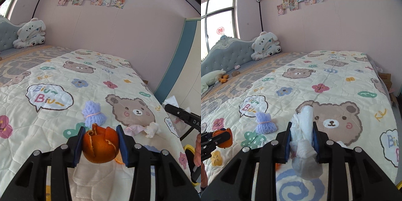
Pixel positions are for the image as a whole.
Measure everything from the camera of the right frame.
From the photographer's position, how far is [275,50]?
1760 millimetres

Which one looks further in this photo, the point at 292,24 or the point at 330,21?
the point at 292,24

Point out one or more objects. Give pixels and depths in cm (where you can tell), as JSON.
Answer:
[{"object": "white tissue wad", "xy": [304, 136]}, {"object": "bed", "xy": [333, 86], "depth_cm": 45.2}, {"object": "plush toy", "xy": [265, 44], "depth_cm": 160.1}]

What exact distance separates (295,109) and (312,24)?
5.150 feet

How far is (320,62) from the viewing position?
0.871m

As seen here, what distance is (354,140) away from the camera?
210 mm

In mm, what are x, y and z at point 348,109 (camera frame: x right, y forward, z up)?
(165, 308, -31)

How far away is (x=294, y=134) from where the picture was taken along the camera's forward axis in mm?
95

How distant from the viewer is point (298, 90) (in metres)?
0.456

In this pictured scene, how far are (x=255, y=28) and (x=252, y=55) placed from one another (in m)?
0.809

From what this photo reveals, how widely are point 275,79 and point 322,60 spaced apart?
55.9 cm

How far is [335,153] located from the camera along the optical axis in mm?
60

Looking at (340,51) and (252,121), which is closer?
(252,121)

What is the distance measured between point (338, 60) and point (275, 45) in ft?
4.817

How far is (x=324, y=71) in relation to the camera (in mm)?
647

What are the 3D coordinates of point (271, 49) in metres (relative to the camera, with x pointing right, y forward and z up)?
(-0.638, 1.726, 1.085)

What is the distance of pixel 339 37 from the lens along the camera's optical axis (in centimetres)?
113.6

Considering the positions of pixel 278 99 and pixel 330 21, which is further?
pixel 330 21
